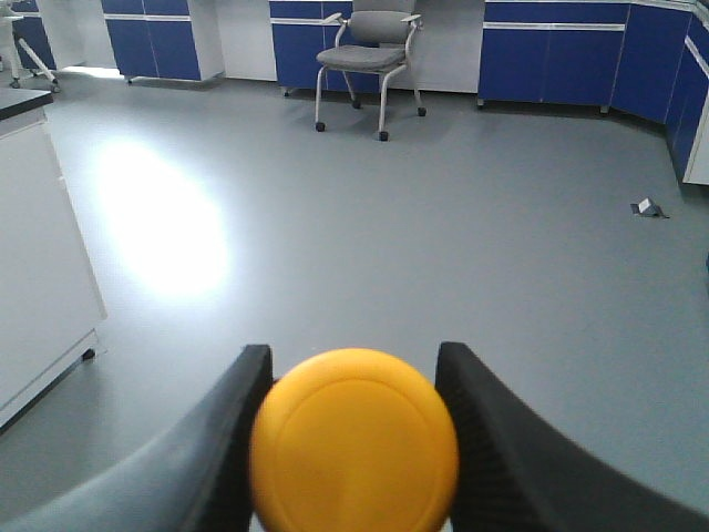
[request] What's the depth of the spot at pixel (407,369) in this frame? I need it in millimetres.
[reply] 100 mm
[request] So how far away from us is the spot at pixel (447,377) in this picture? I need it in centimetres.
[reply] 10.6 cm
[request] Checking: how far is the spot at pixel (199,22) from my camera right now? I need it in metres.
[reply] 4.130 m
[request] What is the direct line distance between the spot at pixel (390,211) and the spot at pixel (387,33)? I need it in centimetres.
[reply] 155.0 cm
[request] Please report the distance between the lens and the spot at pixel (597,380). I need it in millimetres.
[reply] 1527 mm
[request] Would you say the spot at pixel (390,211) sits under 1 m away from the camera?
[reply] no
